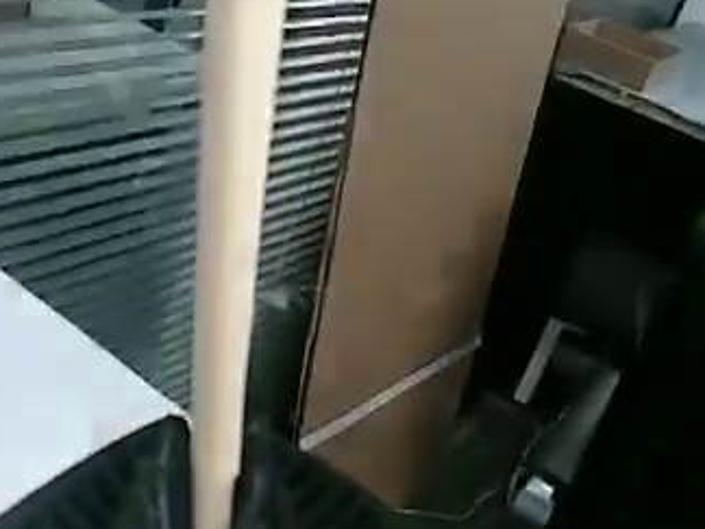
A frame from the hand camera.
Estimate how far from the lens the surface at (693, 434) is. Roughly 2.0 feet.
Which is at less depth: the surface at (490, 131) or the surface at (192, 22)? Closer: the surface at (192, 22)
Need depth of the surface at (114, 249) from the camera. About 3.4 feet.
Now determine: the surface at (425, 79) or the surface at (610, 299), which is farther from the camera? The surface at (610, 299), by depth.
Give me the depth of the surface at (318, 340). About 4.5 feet from the camera.
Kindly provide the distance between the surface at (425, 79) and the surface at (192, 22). That's roughly 1.4 feet.
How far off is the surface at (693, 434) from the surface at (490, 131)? Somewhere around 3.3 feet.
